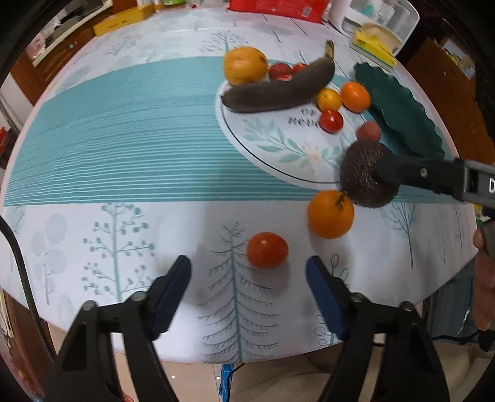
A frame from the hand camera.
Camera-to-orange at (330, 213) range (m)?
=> 0.128
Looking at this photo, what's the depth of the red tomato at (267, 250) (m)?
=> 0.123
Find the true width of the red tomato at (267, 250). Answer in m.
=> 0.029
